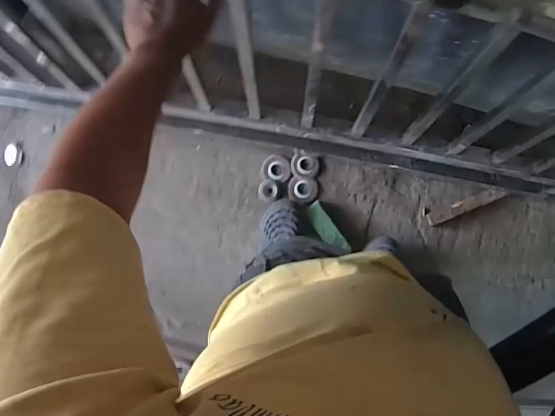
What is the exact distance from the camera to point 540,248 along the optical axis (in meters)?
1.255

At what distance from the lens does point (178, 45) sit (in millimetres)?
460

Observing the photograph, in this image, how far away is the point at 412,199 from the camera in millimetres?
1269

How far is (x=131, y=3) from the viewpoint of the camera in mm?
455

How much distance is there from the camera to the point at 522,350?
413mm

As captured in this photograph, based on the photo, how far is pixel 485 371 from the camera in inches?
11.84

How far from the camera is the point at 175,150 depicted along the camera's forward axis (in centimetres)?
124.6
